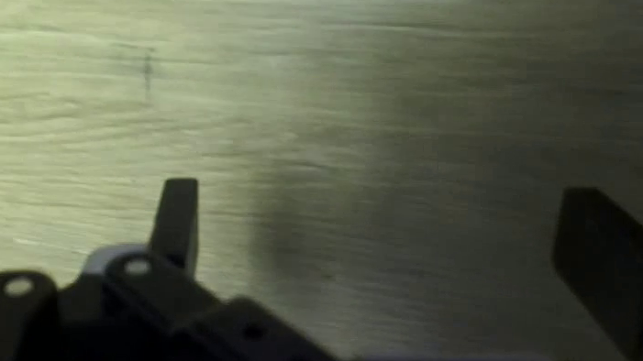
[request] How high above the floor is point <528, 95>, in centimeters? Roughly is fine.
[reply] roughly 0 cm
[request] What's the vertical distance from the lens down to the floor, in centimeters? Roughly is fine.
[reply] roughly 22 cm
